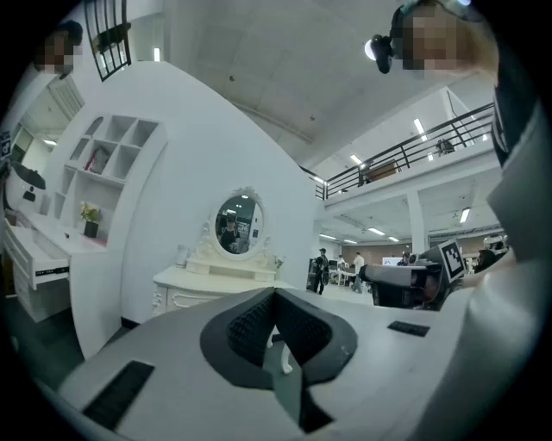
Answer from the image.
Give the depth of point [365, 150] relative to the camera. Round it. 4.5 metres
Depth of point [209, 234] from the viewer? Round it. 1.1 metres
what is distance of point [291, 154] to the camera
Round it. 5.8 metres
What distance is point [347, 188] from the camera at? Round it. 3.9 metres
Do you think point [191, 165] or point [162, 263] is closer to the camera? Point [162, 263]
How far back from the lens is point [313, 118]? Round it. 4.0 metres
